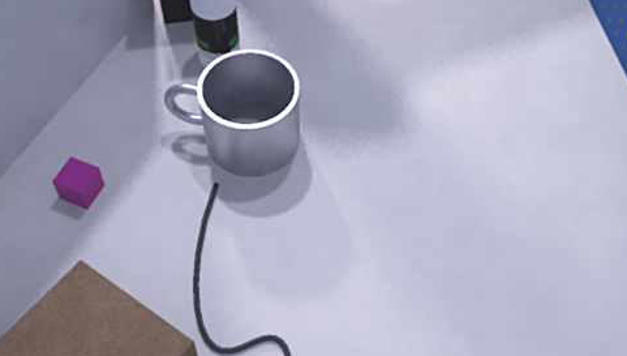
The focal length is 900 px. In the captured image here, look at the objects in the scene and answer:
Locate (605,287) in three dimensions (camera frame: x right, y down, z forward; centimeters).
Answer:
(26.3, 9.9, 80.1)

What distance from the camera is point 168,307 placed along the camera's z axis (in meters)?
0.79

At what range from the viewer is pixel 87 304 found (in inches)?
29.33

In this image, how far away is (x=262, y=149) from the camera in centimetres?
83.2

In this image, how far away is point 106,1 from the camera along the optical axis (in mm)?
906

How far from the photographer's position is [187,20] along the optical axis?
38.33 inches

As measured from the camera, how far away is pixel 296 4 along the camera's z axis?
99.2 cm

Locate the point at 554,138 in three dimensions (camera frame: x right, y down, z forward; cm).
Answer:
(24.2, -3.9, 89.1)

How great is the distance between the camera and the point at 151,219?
2.760 feet

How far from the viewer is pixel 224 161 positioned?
856 mm

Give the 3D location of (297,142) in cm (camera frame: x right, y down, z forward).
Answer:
(-1.5, -3.4, 87.7)

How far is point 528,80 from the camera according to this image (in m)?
0.93
